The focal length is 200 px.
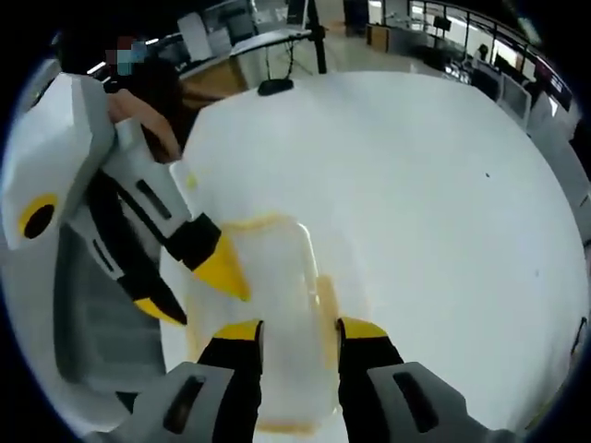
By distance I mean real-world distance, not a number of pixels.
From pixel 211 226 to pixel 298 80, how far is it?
56.6cm

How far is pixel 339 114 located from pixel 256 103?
8.76 inches

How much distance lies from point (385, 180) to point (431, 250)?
0.115m

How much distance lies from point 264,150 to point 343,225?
0.623 ft

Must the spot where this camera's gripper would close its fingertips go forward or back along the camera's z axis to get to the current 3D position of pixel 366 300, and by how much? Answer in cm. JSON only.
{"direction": "forward", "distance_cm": 5.8}

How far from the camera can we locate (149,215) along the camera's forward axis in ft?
0.263

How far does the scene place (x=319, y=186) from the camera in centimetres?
26.0

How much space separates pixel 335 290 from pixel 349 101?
39.6cm

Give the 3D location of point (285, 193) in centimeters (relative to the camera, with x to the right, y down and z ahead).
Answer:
(-1.7, -4.5, 26.3)

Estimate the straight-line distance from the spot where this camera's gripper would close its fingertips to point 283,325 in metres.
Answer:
0.081

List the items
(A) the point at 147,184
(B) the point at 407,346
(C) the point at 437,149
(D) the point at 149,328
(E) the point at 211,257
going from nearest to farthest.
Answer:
(A) the point at 147,184 < (E) the point at 211,257 < (B) the point at 407,346 < (D) the point at 149,328 < (C) the point at 437,149

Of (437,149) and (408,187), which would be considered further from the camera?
(437,149)

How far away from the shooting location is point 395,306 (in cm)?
17.6

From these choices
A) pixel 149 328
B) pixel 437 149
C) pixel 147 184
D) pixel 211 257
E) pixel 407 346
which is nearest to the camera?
pixel 147 184

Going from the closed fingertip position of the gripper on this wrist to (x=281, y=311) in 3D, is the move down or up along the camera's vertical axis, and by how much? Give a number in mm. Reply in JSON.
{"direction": "down", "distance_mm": 35}

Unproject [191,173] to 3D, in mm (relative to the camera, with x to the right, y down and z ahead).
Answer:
(-204, -100, 324)

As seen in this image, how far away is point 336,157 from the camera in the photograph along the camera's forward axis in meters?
0.282

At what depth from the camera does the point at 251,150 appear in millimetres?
319

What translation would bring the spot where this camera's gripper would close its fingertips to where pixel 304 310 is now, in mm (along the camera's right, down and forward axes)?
(-5, 32, 63)

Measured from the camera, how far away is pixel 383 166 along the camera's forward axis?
0.858 feet

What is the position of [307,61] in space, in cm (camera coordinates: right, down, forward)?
(4.2, -82.2, 71.5)

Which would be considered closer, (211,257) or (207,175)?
(211,257)

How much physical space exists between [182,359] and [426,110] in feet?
2.153

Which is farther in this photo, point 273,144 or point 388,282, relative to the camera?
point 273,144

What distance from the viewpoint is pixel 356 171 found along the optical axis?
26.3 centimetres

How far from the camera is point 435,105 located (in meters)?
0.341

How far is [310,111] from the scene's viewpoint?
35.8 cm
